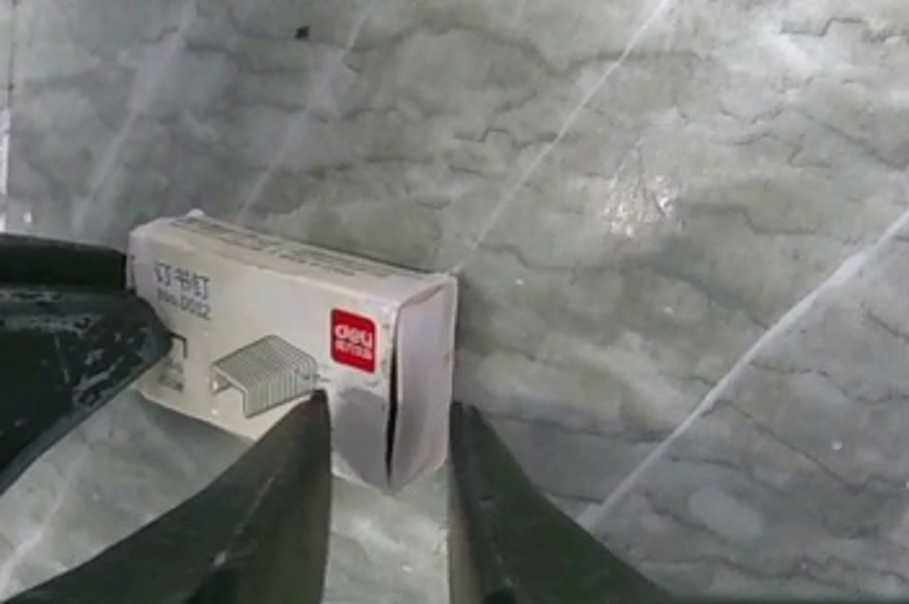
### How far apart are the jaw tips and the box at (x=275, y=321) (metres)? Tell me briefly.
The distance from the fingertips to the box at (x=275, y=321) is 0.024 m.

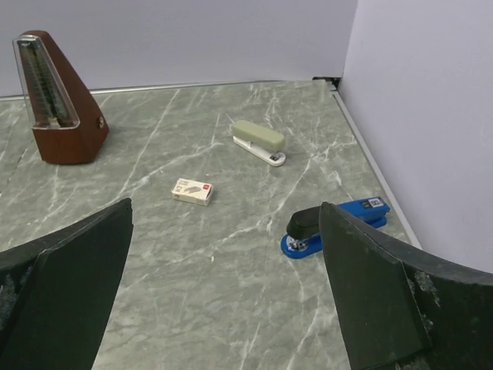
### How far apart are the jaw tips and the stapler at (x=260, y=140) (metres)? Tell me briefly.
The distance from the fingertips to the stapler at (x=260, y=140) is 0.392 m.

